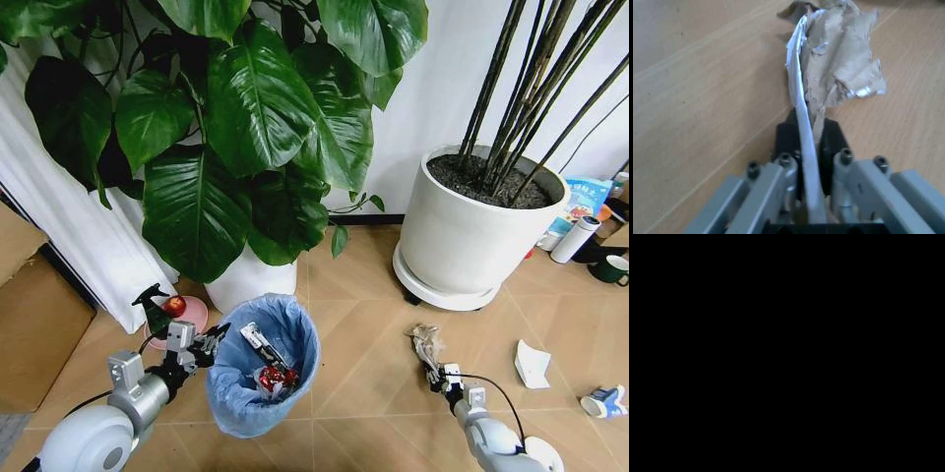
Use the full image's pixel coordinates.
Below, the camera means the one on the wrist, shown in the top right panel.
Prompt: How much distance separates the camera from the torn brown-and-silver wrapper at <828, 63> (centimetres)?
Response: 14.0

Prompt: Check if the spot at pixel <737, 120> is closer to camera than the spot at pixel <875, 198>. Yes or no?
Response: no

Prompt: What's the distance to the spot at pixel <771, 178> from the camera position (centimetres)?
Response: 7.6

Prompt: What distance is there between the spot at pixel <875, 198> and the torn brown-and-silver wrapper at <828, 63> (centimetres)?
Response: 9.6

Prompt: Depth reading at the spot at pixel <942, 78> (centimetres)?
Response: 19.0

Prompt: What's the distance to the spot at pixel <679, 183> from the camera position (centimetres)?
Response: 13.6

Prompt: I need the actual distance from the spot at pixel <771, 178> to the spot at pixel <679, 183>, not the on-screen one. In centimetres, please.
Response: 10.8

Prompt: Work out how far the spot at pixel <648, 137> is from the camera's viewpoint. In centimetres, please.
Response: 15.3

